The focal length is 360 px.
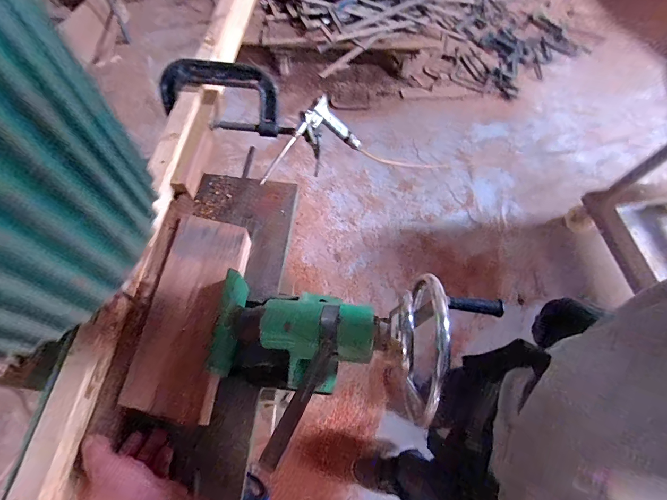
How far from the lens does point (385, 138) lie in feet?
5.785

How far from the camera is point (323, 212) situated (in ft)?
5.100

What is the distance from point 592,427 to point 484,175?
1.696m

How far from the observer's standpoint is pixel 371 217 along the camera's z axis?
156.4cm

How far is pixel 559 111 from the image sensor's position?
1.896 metres

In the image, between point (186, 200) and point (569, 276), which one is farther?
point (569, 276)

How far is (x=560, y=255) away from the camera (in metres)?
1.569

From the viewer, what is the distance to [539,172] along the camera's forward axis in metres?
1.779

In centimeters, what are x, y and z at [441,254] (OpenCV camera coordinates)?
(48.3, 2.0, 161.3)

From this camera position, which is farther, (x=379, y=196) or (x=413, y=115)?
(x=413, y=115)

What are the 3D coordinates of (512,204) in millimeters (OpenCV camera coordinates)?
(797, -205, 1603)

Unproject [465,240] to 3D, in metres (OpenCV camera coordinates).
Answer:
(0.592, -0.042, 1.604)

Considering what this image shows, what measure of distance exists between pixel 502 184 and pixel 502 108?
1.433ft

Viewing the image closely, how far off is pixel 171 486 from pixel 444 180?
1.515 meters

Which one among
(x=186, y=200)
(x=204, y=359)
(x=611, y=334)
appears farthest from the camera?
(x=186, y=200)

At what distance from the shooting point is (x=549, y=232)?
156.9 centimetres

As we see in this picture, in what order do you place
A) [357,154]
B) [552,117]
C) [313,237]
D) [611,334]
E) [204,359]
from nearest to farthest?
[611,334], [204,359], [313,237], [357,154], [552,117]

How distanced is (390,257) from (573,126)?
4.044 ft

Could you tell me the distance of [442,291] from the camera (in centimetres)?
52.4

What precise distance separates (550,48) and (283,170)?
1783 millimetres

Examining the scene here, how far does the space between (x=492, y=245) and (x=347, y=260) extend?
2.180 feet

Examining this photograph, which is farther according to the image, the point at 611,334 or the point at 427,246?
the point at 427,246

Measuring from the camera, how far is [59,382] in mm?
386
